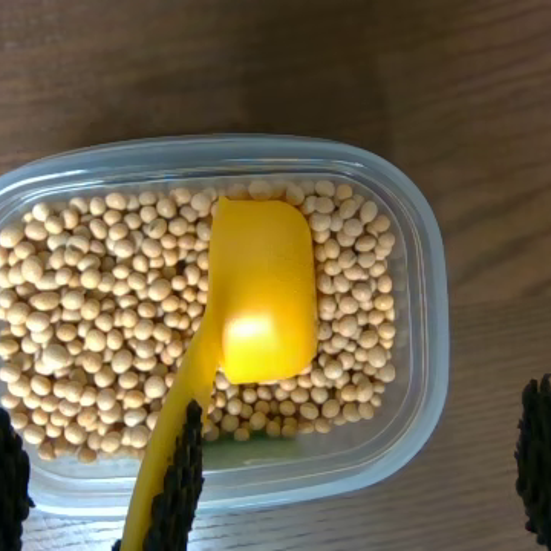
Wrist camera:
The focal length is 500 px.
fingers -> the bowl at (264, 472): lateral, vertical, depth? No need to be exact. right 0cm / down 6cm / forward 5cm
